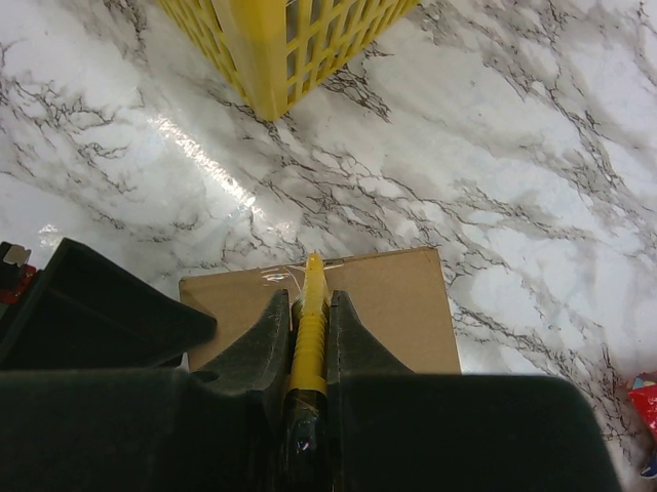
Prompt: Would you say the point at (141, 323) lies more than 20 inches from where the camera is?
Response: no

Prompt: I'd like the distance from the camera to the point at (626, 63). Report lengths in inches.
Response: 14.0 inches

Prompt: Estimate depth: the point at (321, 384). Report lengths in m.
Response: 0.089 meters

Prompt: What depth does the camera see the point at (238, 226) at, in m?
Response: 0.310 meters

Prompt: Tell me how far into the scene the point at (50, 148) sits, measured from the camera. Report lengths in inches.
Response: 11.9 inches

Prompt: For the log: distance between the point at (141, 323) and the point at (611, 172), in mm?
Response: 380 millimeters

